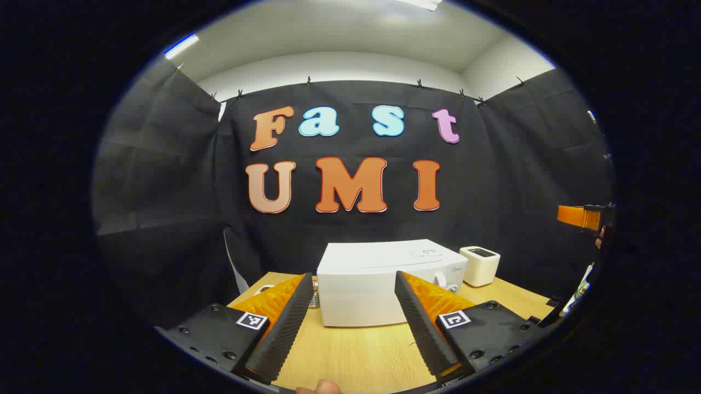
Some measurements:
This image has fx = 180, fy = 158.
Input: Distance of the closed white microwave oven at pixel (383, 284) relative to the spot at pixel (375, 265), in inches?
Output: 2.5 in.
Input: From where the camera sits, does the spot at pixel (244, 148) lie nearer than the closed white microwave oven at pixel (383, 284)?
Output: Nope.
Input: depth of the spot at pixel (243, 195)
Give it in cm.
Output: 90.9 cm.
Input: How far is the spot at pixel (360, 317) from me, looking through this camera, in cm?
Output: 38.3 cm.
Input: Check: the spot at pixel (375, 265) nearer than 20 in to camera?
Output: Yep.
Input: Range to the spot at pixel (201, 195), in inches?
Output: 28.5 in.
